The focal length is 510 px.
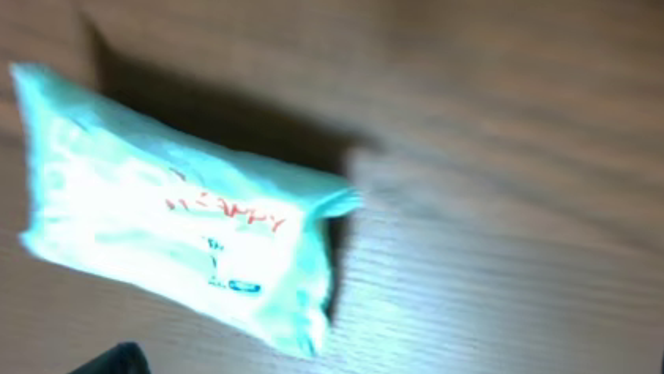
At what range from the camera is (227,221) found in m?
0.173

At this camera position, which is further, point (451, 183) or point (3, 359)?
point (3, 359)

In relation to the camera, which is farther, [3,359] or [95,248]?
[3,359]

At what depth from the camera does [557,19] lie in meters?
0.156

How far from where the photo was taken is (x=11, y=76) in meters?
0.208

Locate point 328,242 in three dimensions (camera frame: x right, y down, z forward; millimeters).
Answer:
(0, 21, 198)

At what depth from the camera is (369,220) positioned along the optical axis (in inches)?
7.55

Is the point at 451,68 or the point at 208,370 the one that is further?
the point at 208,370

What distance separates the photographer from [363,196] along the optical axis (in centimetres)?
18.9

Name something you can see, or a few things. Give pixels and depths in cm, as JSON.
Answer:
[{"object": "packet", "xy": [177, 224], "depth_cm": 17.8}]

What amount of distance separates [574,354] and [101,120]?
0.190 meters

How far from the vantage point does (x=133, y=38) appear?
19.2 centimetres

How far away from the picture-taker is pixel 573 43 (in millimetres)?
157

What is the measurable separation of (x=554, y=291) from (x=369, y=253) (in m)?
0.071

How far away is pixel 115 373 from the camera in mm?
90

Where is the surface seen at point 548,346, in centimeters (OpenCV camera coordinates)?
(8.4, 6.2, 19.0)

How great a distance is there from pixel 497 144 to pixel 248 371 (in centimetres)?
14.3

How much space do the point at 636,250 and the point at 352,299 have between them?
0.353 feet
